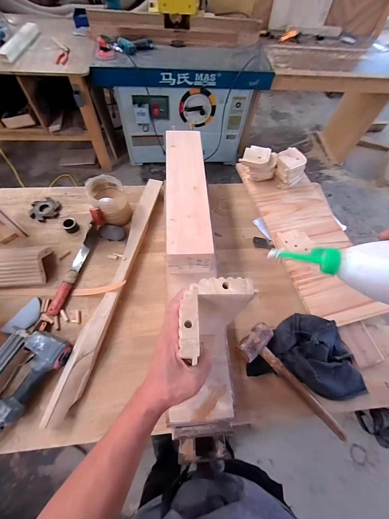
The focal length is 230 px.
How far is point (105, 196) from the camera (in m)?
0.729
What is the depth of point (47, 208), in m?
0.824
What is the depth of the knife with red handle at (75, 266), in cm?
73.9
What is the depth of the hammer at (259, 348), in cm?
60.7
